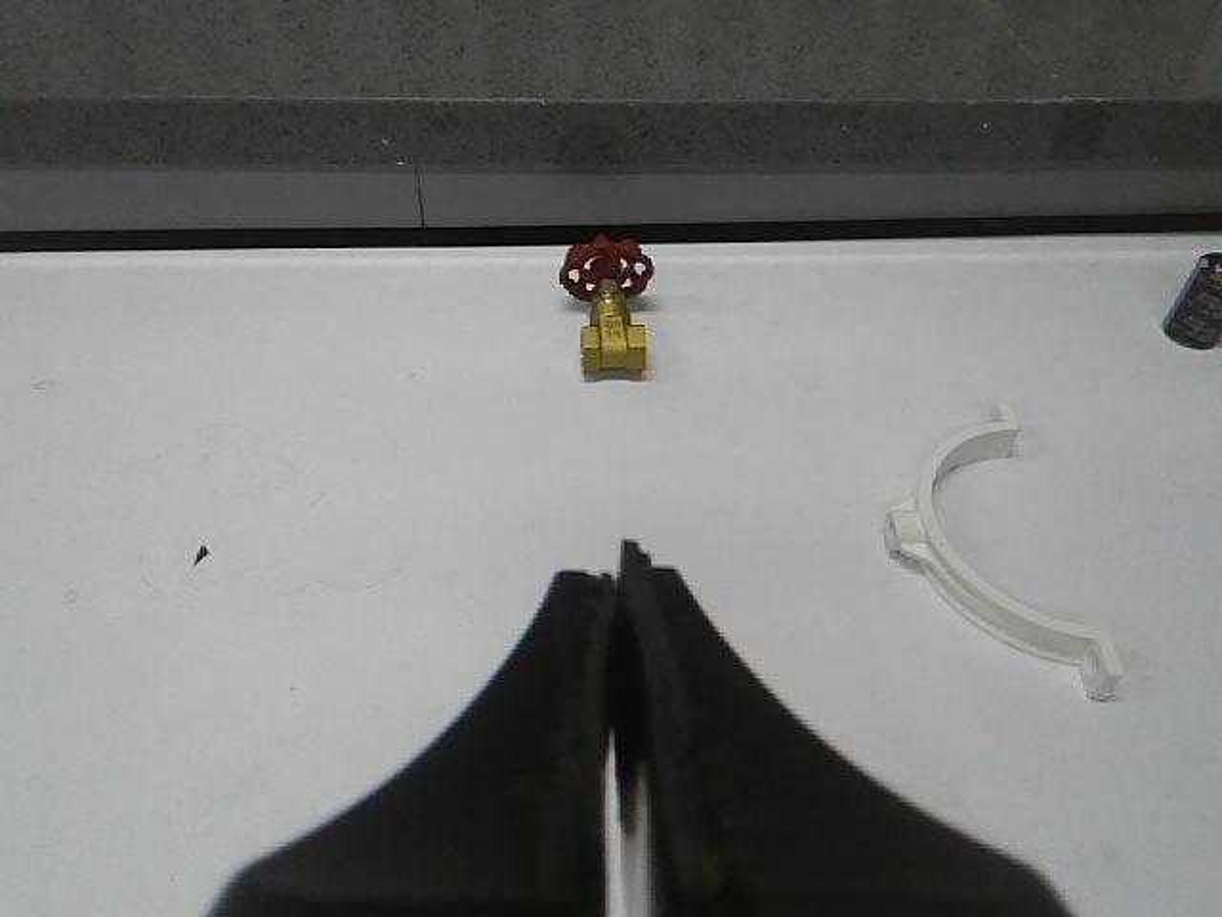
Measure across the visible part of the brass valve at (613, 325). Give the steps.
Physical size ≈ 2.8 cm
Edge pixels: (589, 325), (642, 325)
Size in the image = 642 - 589 = 53 px
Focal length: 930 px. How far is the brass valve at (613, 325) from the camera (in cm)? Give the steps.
Depth = focal length * physical size / size in the image = 930 * 2.8 / 53 = 49.1 cm
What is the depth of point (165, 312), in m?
0.524
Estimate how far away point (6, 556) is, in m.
0.404
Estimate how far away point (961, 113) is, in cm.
52.5
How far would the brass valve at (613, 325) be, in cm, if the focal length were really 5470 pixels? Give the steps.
Depth = focal length * physical size / size in the image = 5470 * 2.8 / 53 = 289.0 cm
